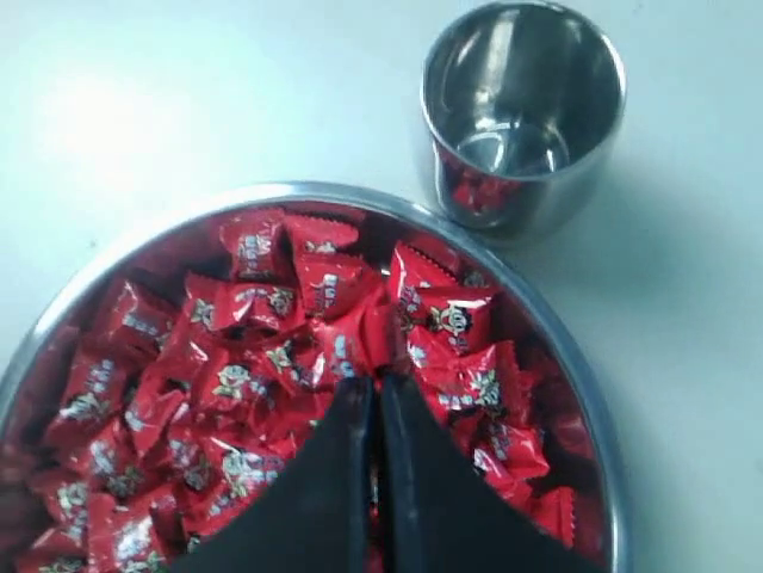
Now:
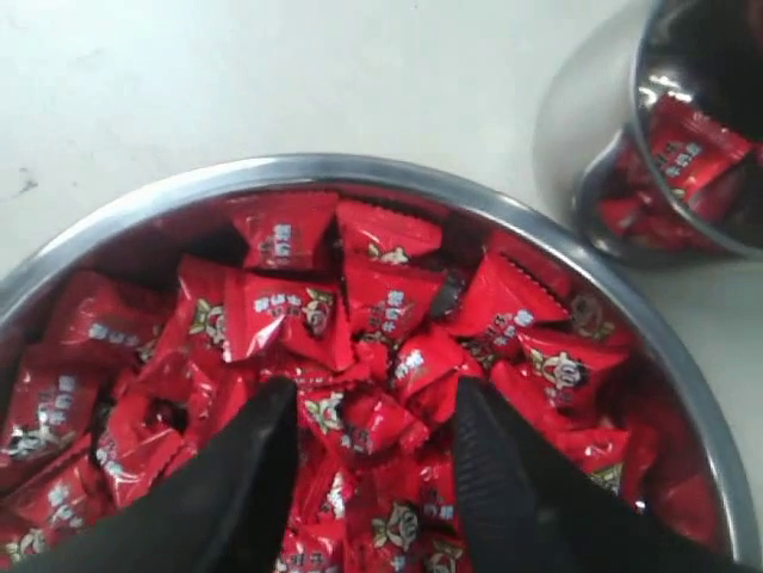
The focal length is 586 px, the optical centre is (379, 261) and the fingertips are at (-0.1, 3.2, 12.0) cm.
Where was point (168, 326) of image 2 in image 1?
[178, 323]
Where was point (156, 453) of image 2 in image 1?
[166, 406]
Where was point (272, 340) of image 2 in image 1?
[245, 316]
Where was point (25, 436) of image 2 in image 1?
[77, 399]
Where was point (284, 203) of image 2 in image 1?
[248, 219]
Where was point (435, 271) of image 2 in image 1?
[354, 257]
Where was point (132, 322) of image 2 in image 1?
[152, 316]
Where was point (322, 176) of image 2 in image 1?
[271, 197]
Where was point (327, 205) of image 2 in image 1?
[277, 218]
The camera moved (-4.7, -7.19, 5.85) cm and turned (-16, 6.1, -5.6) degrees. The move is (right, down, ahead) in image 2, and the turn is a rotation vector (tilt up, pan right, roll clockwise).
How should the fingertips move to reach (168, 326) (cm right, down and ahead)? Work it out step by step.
Match in image 1: (178, 323)
Lens distortion: small
With the camera's turn undone = (178, 323) rotated by (16, -6.1, 5.6) degrees = (104, 133)
Parallax in y = 133 - 326 = -193 px
Pixels from centre = 133 - 261 = -128 px
Depth = (focal length × move down - pixels from centre × move ahead) / parallax = (586 × (-7.19) - (-128) × 5.85) / (-193) = (-4213.34 - (-748.8)) / (-193) = -3464.54 / (-193) = 18.0 cm
Right of the camera = (x - centre x) × depth / focal length = (168 - 379) × 18.0 / 586 = -6.5 cm
Down from the camera = (y - centre y) × depth / focal length = (326 - 261) × 18.0 / 586 = 2.0 cm
From the fingertips = (right, down, depth) - fingertips = (-6.5, 2.0, 18.0) - (-0.1, 3.2, 12.0) = (-6.4, -1.2, 6.0) cm
Between the fingers? no
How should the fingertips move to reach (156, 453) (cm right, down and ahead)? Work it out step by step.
Match in image 1: (166, 406)
Lens distortion: small
With the camera's turn undone = (166, 406) rotated by (16, -6.1, 5.6) degrees = (93, 217)
Parallax in y = 217 - 453 = -236 px
Pixels from centre = 217 - 261 = -44 px
Depth = (focal length × move down - pixels from centre × move ahead) / parallax = (586 × (-7.19) - (-44) × 5.85) / (-236) = (-4213.34 - (-257.4)) / (-236) = -3955.94 / (-236) = 16.8 cm
Right of the camera = (x - centre x) × depth / focal length = (156 - 379) × 16.8 / 586 = -6.4 cm
Down from the camera = (y - centre y) × depth / focal length = (453 - 261) × 16.8 / 586 = 5.5 cm
From the fingertips = (right, down, depth) - fingertips = (-6.4, 5.5, 16.8) - (-0.1, 3.2, 12.0) = (-6.3, 2.3, 4.8) cm
Between the fingers? no
